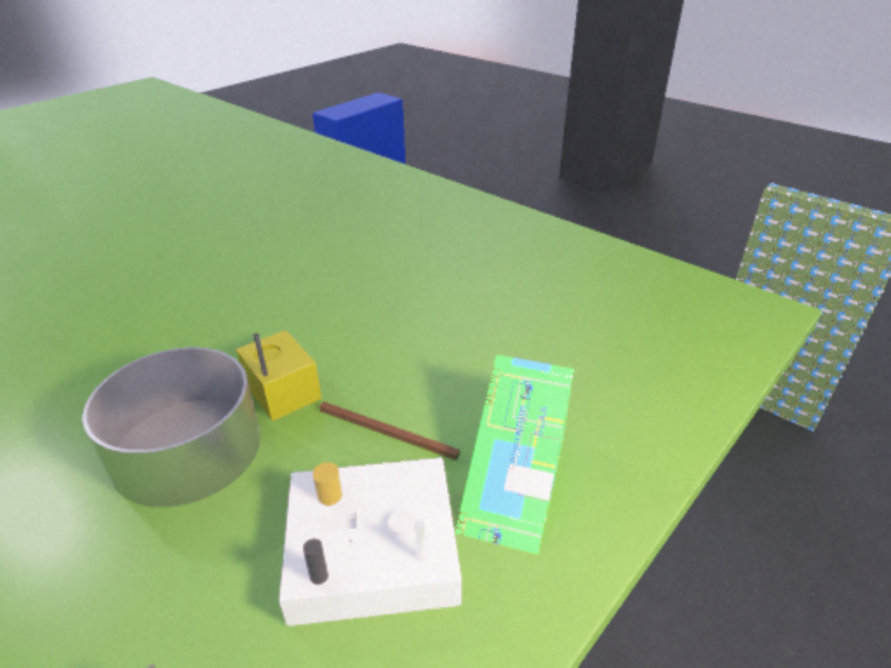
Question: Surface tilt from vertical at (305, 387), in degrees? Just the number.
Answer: 0

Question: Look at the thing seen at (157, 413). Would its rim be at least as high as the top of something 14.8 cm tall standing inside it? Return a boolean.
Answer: False

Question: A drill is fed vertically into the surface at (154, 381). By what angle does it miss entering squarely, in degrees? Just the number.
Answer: 90

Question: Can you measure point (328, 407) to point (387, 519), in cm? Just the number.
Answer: 19.4

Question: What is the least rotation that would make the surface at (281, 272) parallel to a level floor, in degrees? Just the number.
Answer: 0

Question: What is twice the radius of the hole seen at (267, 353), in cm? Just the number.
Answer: 3.1

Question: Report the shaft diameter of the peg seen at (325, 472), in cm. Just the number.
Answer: 2.3

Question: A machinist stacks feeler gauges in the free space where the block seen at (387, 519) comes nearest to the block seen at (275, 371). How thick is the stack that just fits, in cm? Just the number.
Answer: 11.9

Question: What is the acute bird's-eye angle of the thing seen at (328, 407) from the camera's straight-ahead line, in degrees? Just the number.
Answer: 64

